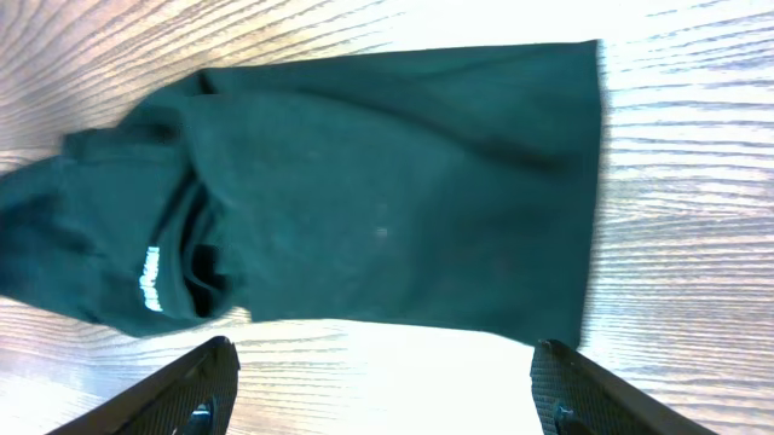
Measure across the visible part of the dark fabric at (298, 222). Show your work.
True span ~ 18.3 cm
Edges: (296, 318), (302, 62)
Span in the image = sqrt((302 - 296)**2 + (318 - 62)**2) = 256 px
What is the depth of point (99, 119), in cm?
32.9
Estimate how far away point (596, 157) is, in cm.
20.7
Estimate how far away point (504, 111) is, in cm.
21.7
